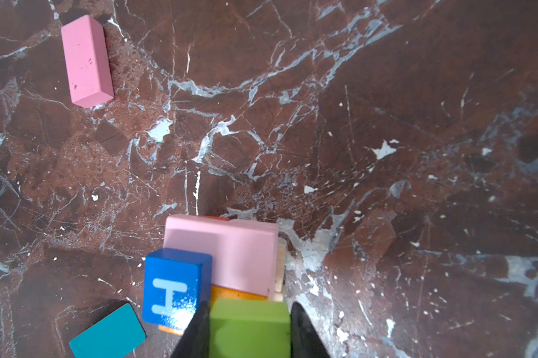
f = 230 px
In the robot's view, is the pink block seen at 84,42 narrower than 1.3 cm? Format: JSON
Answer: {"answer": false}
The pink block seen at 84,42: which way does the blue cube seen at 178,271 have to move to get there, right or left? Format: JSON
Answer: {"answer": "left"}
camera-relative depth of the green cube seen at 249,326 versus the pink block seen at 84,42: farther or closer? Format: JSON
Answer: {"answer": "closer"}
